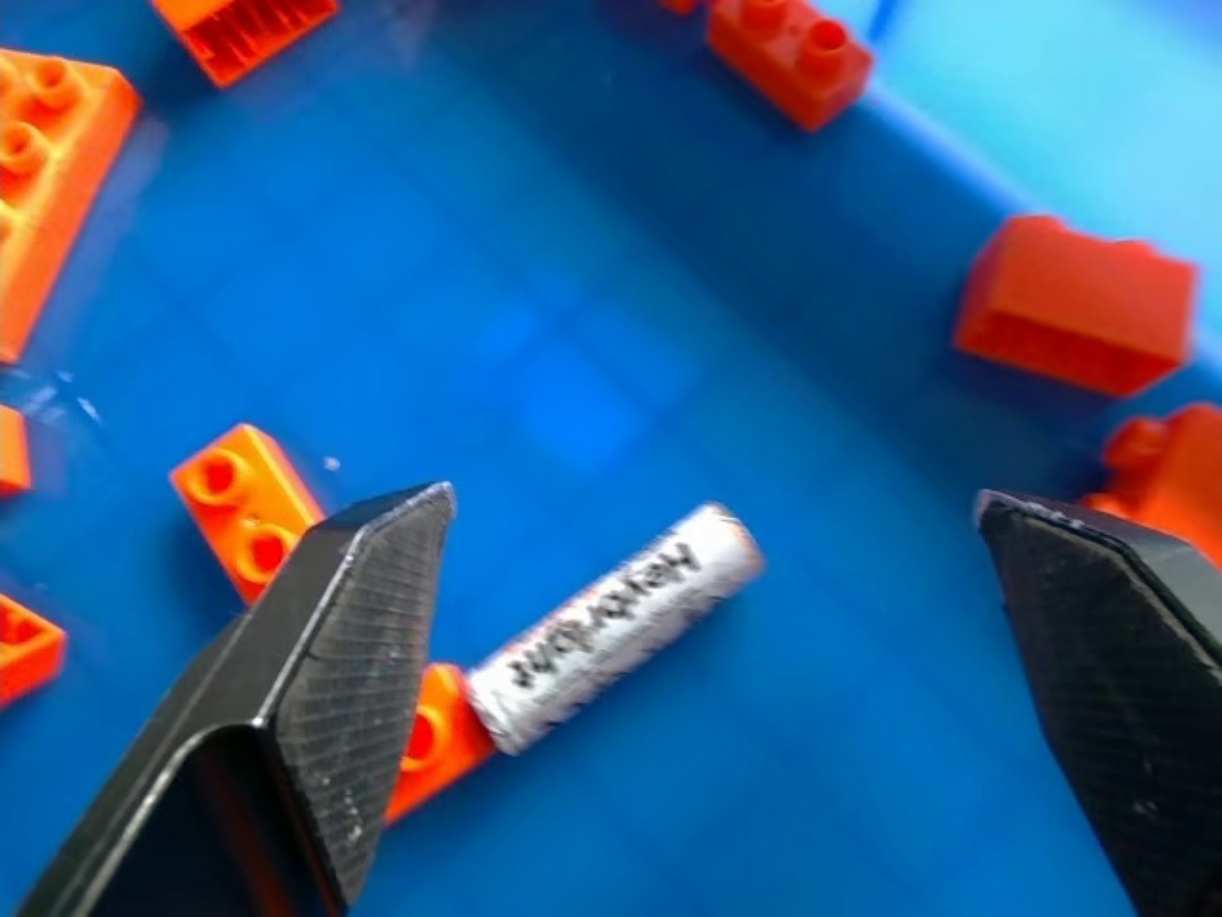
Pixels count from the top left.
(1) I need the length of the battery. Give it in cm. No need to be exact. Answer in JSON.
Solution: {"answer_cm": 5}
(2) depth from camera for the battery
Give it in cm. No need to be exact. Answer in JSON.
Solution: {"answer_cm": 11}
